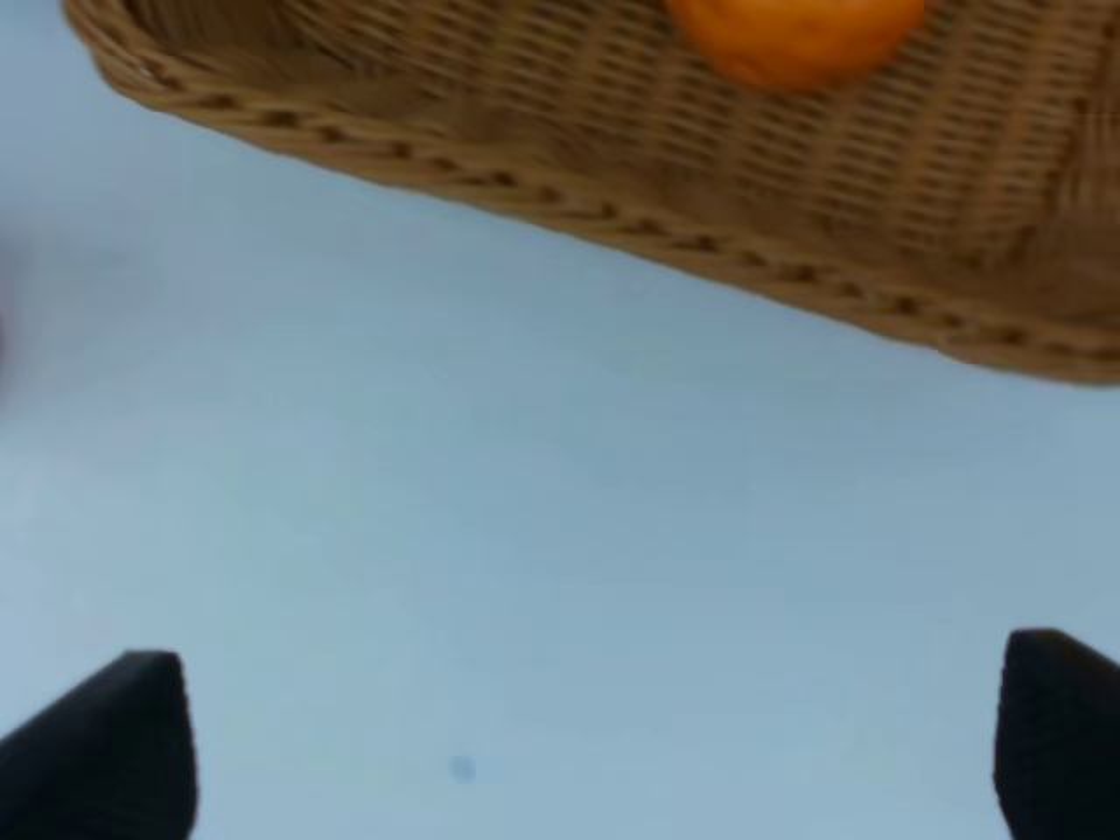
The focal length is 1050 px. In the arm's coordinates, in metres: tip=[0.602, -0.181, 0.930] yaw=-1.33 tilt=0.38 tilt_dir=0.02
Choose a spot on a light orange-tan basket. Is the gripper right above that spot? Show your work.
Light orange-tan basket: at (527, 167)
Going straight down, the gripper lands at: (514, 516)
Offset right in the image: about 0.001 m
Offset up in the image: about 0.090 m
Image right, in the arm's axes = (cos(yaw), sin(yaw)) = (cos(-1.33), sin(-1.33)) = (0.238, -0.971)
Image up, in the arm's axes = (-sin(yaw), cos(yaw)) = (0.971, 0.238)
Move = offset right * image right + offset up * image up = 0.001 * (0.238, -0.971) + 0.090 * (0.971, 0.238) = (0.088, 0.020) m
Target = tip + move = (0.602, -0.181) + (0.088, 0.020) = (0.690, -0.161) m
Distance to move = sqrt(0.088^2 + 0.020^2) = 0.090 m
Lined up (within 0.02 m)? 0.090 >= 0.02, so no
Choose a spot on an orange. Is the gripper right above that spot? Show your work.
Orange: at (797, 35)
Going straight down, the gripper lands at: (514, 516)
Offset right in the image: about 0.068 m
Offset up in the image: about 0.124 m
Image right, in the arm's axes = (cos(yaw), sin(yaw)) = (cos(-1.33), sin(-1.33)) = (0.238, -0.971)
Image up, in the arm's axes = (-sin(yaw), cos(yaw)) = (0.971, 0.238)
Move = offset right * image right + offset up * image up = 0.068 * (0.238, -0.971) + 0.124 * (0.971, 0.238) = (0.137, -0.037) m
Target = tip + move = (0.602, -0.181) + (0.137, -0.037) = (0.739, -0.218) m
Distance to move = sqrt(0.137^2 + (-0.037)^2) = 0.142 m
Lined up (within 0.02 m)? 0.142 >= 0.02, so no
